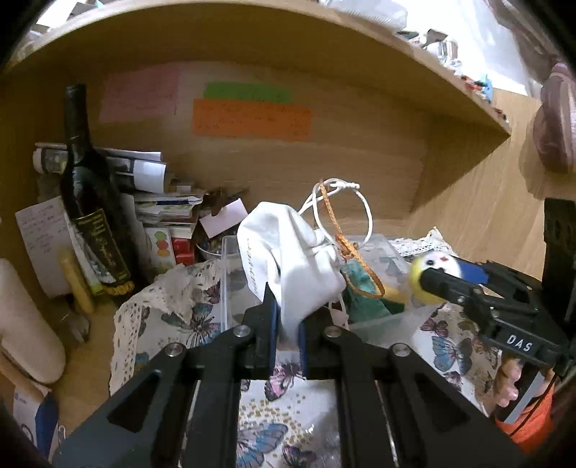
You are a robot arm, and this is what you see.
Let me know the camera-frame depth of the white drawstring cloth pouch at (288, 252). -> 9.7 centimeters.
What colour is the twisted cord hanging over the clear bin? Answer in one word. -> Orange
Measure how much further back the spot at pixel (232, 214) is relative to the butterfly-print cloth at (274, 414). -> 16.3 centimeters.
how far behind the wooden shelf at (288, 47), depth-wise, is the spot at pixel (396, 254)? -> 12.3 centimeters.
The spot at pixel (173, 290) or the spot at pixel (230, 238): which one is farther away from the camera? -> The spot at pixel (230, 238).
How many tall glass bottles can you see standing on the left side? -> Just one.
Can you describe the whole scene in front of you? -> I see a cluttered desk with a curved wooden shelf above it and a butterfly-patterned cloth spread over the surface. My black gripper is in front of a white fabric item by a clear bin, and another black gripper on the right is at a yellow and white object. A tall bottle, papers and other odds and ends fill the left side.
